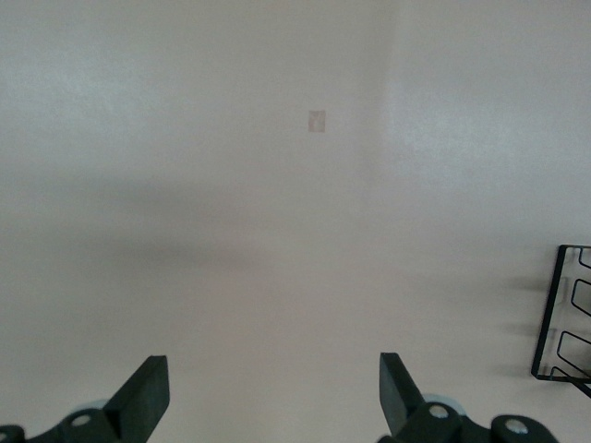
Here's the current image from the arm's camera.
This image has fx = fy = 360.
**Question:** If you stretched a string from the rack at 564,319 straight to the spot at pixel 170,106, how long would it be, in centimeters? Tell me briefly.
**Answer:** About 69.2 centimeters apart.

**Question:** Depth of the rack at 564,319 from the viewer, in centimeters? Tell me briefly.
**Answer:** 57.1 centimeters or so.

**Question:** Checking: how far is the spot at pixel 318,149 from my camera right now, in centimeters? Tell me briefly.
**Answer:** The spot at pixel 318,149 sits about 51.7 centimeters away.

